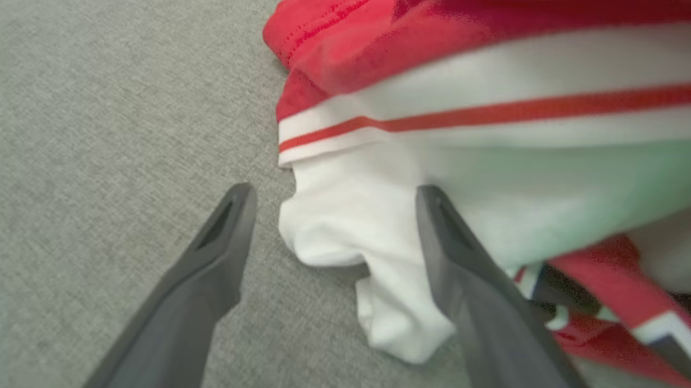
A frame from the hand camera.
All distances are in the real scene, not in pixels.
**Question:** What is the distance between point (x=629, y=344) and point (x=150, y=194), measured point to point?
**Answer:** It's about 0.142 m.

**Question:** Please compare point (x=173, y=86) and point (x=229, y=169) and say which is nearer to the camera.
**Answer:** Point (x=229, y=169), it seems.

**Question:** Please tell me the depth of point (x=629, y=344) as seen from the camera.
**Answer:** About 0.100 m from the camera.

**Question:** What is the distance between the camera and point (x=625, y=343)?
**Answer:** The camera is 0.100 m from point (x=625, y=343).

**Question:** How far into the scene is point (x=150, y=194), counting from the camera?
**Answer:** Point (x=150, y=194) sits about 0.134 m away.

